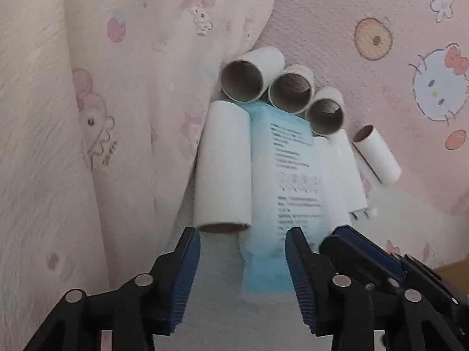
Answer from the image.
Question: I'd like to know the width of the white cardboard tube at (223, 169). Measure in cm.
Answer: I'd put it at 3.9 centimeters.

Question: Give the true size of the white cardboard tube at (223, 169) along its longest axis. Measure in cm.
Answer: Looks like 10.4 centimeters.

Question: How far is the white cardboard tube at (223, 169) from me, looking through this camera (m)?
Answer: 0.168 meters from the camera.

